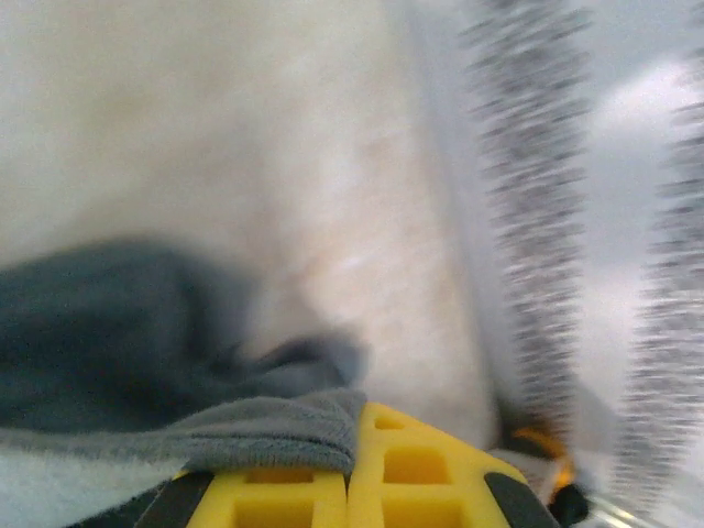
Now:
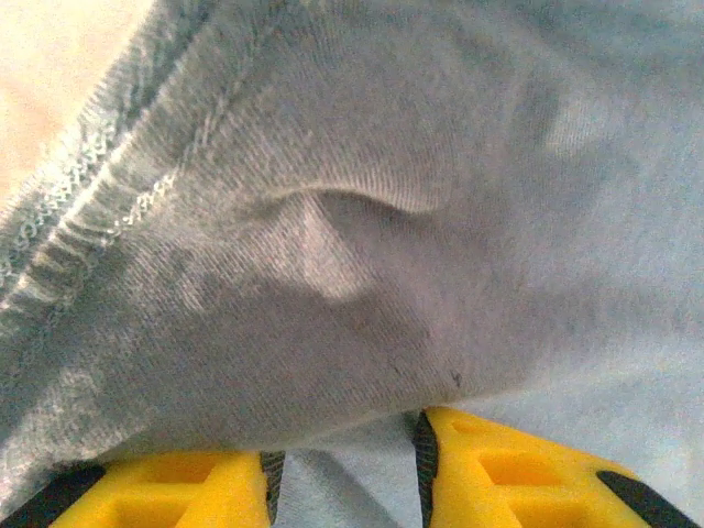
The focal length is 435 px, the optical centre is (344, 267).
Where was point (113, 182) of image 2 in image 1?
out of view
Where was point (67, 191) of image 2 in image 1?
out of view
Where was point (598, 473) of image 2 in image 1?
on the gripper
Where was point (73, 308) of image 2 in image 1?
out of view
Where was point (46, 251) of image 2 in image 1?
out of view
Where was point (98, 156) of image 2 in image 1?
out of view
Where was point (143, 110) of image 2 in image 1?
out of view
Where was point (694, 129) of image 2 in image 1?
out of view
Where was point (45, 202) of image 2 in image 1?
out of view
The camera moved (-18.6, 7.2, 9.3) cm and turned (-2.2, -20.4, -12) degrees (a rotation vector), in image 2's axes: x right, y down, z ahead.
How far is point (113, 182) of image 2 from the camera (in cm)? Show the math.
Match in image 1: out of view, so can't triangulate
Estimated depth ≈ 6.5 cm
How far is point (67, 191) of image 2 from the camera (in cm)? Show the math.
Match in image 1: out of view, so can't triangulate
Estimated depth ≈ 6.3 cm
